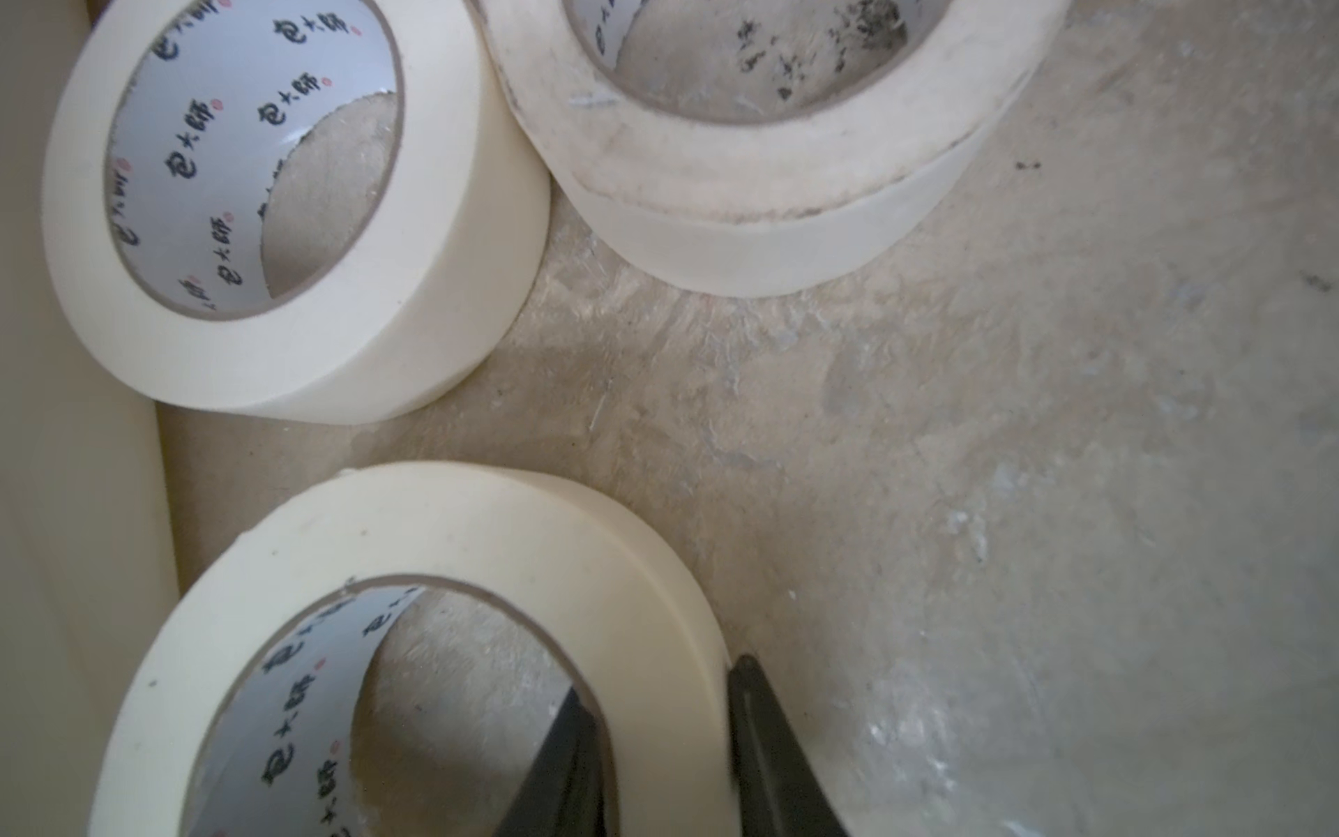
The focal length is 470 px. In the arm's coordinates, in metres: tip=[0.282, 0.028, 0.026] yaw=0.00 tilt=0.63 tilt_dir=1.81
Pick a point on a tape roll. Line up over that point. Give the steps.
Tape roll: pixel (197, 91)
Where the gripper would land: (669, 686)
Offset right in the picture ~ -0.125 m
Offset up in the picture ~ 0.133 m
Picture right, in the arm's axes = (cos(yaw), sin(yaw)) = (cos(0.00), sin(0.00)) = (1.000, 0.000)
Picture up, in the arm's axes = (-sin(yaw), cos(yaw)) = (0.000, 1.000)
Move = offset right * picture right + offset up * picture up = -0.125 * (1.000, 0.000) + 0.133 * (0.000, 1.000) = (-0.125, 0.133) m
Goal = tip + move = (0.282, 0.028) + (-0.125, 0.133) = (0.157, 0.161) m
Distance to move = sqrt((-0.125)**2 + 0.133**2) = 0.183 m
Lined up before the move (within 0.02 m)? 0.183 >= 0.02, so no
